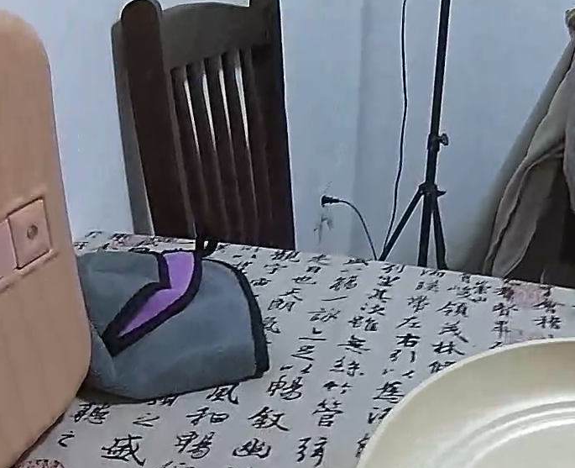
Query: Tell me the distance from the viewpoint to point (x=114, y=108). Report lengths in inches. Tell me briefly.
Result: Looks like 27 inches.
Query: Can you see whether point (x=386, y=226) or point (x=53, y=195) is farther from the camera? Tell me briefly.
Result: Probably point (x=386, y=226).
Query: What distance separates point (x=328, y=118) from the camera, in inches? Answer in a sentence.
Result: It's roughly 60 inches from the lens.
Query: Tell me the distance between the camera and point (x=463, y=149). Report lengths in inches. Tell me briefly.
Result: 65 inches or so.
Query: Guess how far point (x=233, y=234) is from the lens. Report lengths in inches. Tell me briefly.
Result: 36 inches.
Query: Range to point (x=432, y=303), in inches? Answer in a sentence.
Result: The camera is 19 inches from point (x=432, y=303).
